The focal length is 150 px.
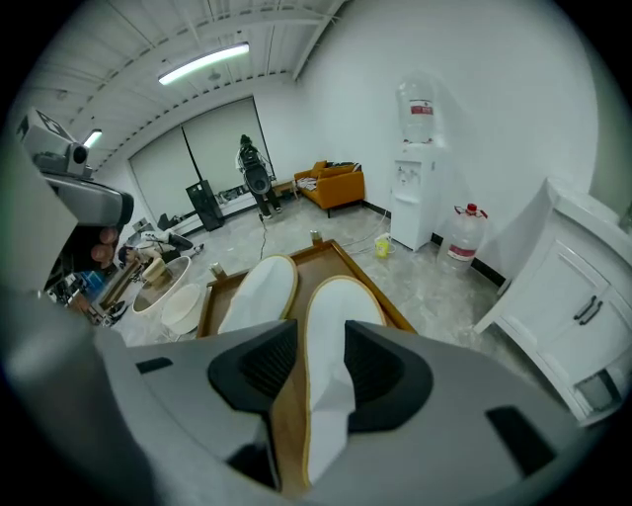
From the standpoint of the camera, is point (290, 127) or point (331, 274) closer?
point (331, 274)

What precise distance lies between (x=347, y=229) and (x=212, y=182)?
3.510m

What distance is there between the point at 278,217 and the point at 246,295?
2.465 metres

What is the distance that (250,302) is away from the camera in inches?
7.93

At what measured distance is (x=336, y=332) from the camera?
0.165m

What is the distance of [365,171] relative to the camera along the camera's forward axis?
71.85 inches

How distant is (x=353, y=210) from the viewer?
2.128 meters

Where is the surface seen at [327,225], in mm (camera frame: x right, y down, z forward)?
(80, -313, 1901)

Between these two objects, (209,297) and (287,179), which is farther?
(287,179)

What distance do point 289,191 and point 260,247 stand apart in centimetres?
197.7

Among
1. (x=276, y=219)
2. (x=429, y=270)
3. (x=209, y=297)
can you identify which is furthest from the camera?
(x=276, y=219)

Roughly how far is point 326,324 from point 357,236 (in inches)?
57.51

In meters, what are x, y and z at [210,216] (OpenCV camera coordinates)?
(-2.398, -0.719, 2.760)

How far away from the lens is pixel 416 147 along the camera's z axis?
0.794 metres

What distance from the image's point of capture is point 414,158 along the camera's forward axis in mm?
827

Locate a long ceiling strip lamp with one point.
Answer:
(203, 62)

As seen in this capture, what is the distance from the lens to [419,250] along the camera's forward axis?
119.9 cm

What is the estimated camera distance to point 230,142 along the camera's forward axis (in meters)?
2.677
